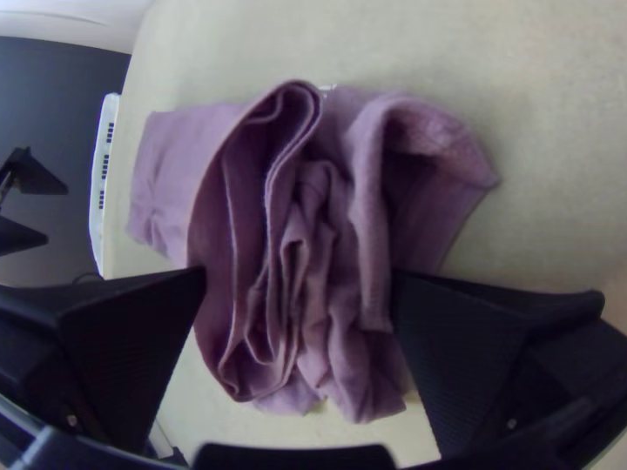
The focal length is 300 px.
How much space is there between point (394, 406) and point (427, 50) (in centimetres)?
14.8

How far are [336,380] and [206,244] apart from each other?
0.071 metres

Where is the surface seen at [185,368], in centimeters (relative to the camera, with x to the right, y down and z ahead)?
(-13.7, 15.1, 28.4)

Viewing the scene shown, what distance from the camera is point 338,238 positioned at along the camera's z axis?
0.329 feet

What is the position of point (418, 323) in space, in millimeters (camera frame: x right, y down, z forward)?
(31, 27, 83)

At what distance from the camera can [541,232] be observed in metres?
0.079

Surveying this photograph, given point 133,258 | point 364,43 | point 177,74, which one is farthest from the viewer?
point 133,258

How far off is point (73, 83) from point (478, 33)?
1.736 meters

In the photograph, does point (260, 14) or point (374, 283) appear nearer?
point (374, 283)

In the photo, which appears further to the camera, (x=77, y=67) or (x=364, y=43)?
(x=77, y=67)

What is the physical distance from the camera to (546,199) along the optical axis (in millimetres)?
77

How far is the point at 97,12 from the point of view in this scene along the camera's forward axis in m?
0.528

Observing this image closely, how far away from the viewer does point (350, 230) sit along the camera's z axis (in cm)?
9.8

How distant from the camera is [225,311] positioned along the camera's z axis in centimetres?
11.9

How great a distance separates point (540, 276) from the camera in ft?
0.260

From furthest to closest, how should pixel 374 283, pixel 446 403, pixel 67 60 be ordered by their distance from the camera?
pixel 67 60
pixel 374 283
pixel 446 403

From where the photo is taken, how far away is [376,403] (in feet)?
0.344

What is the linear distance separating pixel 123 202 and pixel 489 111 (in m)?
0.551

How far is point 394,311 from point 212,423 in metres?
0.267

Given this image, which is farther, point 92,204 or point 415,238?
point 92,204

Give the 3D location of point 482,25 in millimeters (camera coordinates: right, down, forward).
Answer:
(68, -78, 81)

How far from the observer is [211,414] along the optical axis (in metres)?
0.252

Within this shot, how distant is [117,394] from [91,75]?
5.638ft
